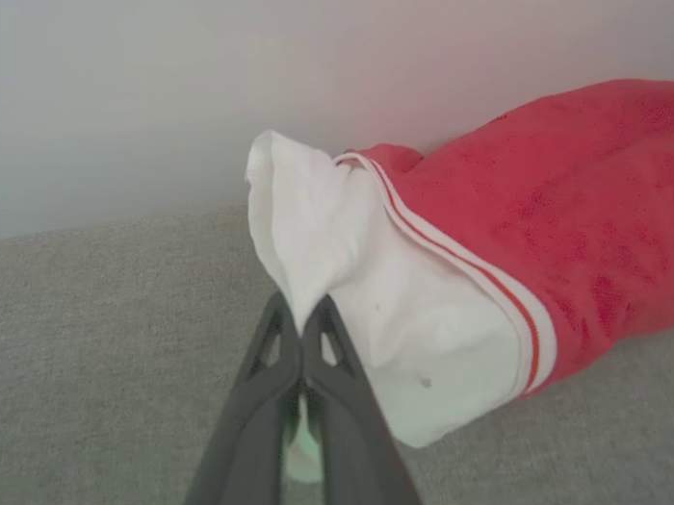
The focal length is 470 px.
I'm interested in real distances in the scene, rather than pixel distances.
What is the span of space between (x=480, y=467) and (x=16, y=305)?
8.02 inches

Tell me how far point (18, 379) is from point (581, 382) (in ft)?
0.736

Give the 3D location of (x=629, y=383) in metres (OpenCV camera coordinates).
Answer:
(0.111, 0.050, 0.188)

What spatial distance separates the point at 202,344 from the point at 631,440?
16.4cm

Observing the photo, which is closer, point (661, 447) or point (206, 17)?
point (661, 447)

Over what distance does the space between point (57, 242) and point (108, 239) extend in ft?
0.084

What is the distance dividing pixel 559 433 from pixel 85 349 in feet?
0.618

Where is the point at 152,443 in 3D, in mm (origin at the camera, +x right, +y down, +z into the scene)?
(-69, 72, 175)

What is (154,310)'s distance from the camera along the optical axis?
202 mm

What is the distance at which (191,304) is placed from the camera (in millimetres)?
203

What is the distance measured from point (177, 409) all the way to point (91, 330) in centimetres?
5.3

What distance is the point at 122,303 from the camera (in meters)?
0.203

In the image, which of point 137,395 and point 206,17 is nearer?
point 137,395

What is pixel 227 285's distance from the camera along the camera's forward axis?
208mm

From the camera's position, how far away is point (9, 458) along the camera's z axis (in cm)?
17.4

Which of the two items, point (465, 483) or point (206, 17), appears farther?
point (206, 17)

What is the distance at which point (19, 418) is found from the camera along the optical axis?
181 mm

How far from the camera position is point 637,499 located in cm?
16.7

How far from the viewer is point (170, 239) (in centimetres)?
22.0

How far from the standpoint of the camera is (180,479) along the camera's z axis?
0.556 feet

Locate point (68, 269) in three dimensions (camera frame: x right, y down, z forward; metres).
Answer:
(-0.125, 0.008, 0.213)
